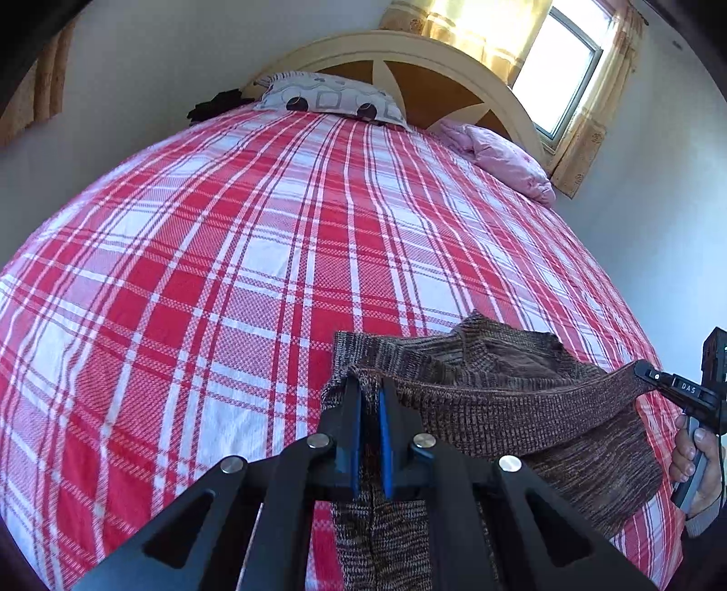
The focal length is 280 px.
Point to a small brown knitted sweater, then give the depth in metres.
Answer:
(491,409), 0.161 metres

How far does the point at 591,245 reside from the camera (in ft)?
5.39

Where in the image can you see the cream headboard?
(432,59)

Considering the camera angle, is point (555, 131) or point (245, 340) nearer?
point (245, 340)

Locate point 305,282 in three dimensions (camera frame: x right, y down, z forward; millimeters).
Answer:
(-52, -26, 236)

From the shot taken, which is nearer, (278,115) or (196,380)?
(196,380)

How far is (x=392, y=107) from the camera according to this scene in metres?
0.90

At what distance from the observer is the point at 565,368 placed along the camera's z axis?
0.27 m

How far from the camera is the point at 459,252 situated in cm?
35.7

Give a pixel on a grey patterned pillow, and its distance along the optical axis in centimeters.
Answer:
(327, 98), 77.8 centimeters

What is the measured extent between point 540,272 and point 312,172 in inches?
17.72

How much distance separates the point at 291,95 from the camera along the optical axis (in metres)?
0.73

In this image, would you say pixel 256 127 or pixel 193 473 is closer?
pixel 193 473

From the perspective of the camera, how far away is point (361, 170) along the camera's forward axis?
1.612 feet

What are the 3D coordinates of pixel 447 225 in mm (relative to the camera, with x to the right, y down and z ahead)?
(130, -139, 421)

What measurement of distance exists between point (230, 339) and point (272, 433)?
7.1 centimetres

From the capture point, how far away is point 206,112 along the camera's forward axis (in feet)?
2.88

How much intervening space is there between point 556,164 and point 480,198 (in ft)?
4.07

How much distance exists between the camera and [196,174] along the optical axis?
0.30m

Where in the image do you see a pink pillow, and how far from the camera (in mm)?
(500,159), 933 mm

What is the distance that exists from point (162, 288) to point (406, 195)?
0.43 meters
